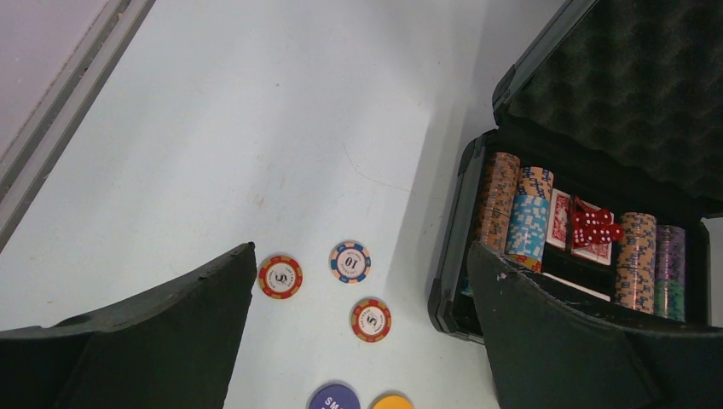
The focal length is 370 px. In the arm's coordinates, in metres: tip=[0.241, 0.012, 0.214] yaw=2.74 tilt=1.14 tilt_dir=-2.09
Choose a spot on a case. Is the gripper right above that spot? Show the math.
Case: pixel (609, 94)
Where the gripper would land: (306, 280)
Error right in the picture: about 0.272 m
Error up in the picture: about 0.173 m
Picture right, in the arm's axes = (cos(yaw), sin(yaw)) = (cos(2.74), sin(2.74)) = (-0.920, 0.391)
Picture up, in the arm's axes = (-sin(yaw), cos(yaw)) = (-0.391, -0.920)
Move = error right * picture right + error up * picture up = 0.272 * (-0.920, 0.391) + 0.173 * (-0.391, -0.920) = (-0.318, -0.053) m
Target = tip + move = (0.241, 0.012) + (-0.318, -0.053) = (-0.077, -0.041) m
Length of the move = sqrt((-0.318)^2 + (-0.053)^2) = 0.322 m
Lined up (within 0.02 m)? 0.322 >= 0.02, so no
